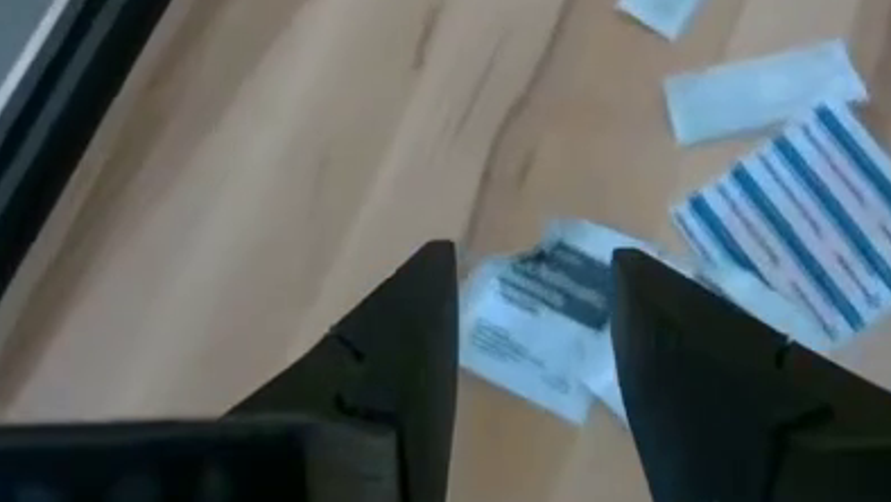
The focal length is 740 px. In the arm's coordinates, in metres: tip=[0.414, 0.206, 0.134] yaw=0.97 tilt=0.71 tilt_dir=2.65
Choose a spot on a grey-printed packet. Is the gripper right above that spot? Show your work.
Grey-printed packet: at (534, 310)
Where the gripper would land: (546, 349)
Offset right in the image ≈ -0.004 m
Offset up in the image ≈ 0.011 m
Image right, in the arm's axes = (cos(yaw), sin(yaw)) = (cos(0.97), sin(0.97)) = (0.565, 0.825)
Image up, in the arm's axes = (-sin(yaw), cos(yaw)) = (-0.825, 0.565)
Move = offset right · image right + offset up · image up = -0.004 · (0.565, 0.825) + 0.011 · (-0.825, 0.565) = (-0.011, 0.003) m
Goal = tip + move = (0.414, 0.206) + (-0.011, 0.003) = (0.403, 0.209) m
Length of the move = √((-0.011)² + 0.003²) = 0.011 m
Lined up (within 0.02 m)? 0.011 < 0.02, so yes
